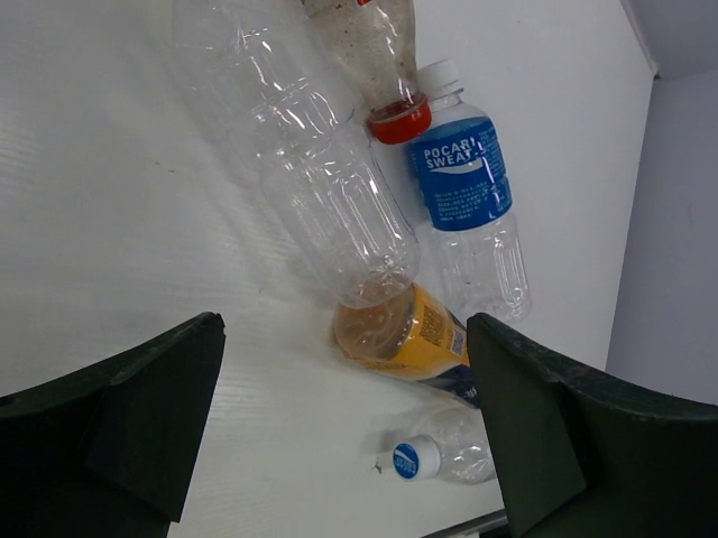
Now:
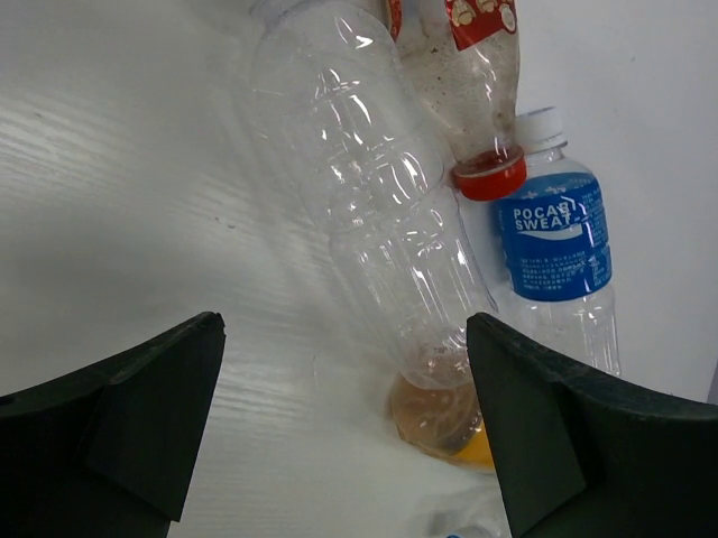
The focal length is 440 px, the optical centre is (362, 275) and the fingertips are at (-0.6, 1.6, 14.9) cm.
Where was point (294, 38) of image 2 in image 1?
out of view
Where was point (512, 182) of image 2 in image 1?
[418, 124]
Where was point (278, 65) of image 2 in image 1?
[196, 18]
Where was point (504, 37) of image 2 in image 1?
out of view
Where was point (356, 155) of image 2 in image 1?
[275, 101]
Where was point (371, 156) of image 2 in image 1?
[285, 95]
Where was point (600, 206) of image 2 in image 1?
[495, 142]
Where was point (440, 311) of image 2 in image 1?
[367, 243]
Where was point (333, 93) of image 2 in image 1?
[248, 43]
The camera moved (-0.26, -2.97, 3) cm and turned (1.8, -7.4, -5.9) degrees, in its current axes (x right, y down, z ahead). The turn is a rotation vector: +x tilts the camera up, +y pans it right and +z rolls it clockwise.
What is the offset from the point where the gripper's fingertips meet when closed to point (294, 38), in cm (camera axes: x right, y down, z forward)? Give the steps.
Match in image 1: out of view, so can't triangulate
Depth ≈ 16.4 cm
Right of the camera = (x - centre x) * depth / focal length = (294 - 362) * 16.4 / 440 = -2.5 cm
Down from the camera = (y - centre y) * depth / focal length = (38 - 275) * 16.4 / 440 = -8.8 cm
Offset = (right, down, depth) - fingertips = (-2.5, -8.8, 16.4) - (-0.6, 1.6, 14.9) = (-1.9, -10.4, 1.5) cm
Between the fingers? no
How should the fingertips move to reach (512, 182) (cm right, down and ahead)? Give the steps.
Match in image 1: (418, 124)
Lens distortion: small
Corrected for the turn = (418, 124) rotated by (-1.8, 7.4, 5.9) degrees = (491, 145)
Shift in y = 145 - 182 = -37 px
Pixels from centre = 145 - 275 = -130 px
Depth = (focal length * move down - pixels from centre * move ahead) / shift = (440 * (-2.97) - (-130) * 3) / (-37) = (-1306.8 - (-390)) / (-37) = -916.8 / (-37) = 24.8 cm
Right of the camera = (x - centre x) * depth / focal length = (512 - 362) * 24.8 / 440 = 8.5 cm
Down from the camera = (y - centre y) * depth / focal length = (182 - 275) * 24.8 / 440 = -5.2 cm
Offset = (right, down, depth) - fingertips = (8.5, -5.2, 24.8) - (-0.6, 1.6, 14.9) = (9.1, -6.8, 9.9) cm
Between the fingers? no
